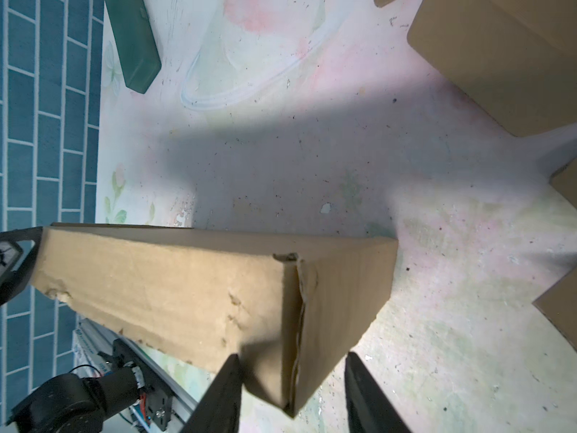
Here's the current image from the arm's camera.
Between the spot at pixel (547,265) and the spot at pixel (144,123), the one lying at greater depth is the spot at pixel (144,123).
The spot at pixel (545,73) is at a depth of 16.0 cm.
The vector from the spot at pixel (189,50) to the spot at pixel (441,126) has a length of 36.1 cm.
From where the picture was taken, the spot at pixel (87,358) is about 55.3 cm away.
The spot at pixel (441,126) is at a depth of 19.4 cm.
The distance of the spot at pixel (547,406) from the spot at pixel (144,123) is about 58.8 cm.
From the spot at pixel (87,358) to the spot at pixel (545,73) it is 83.8 cm.
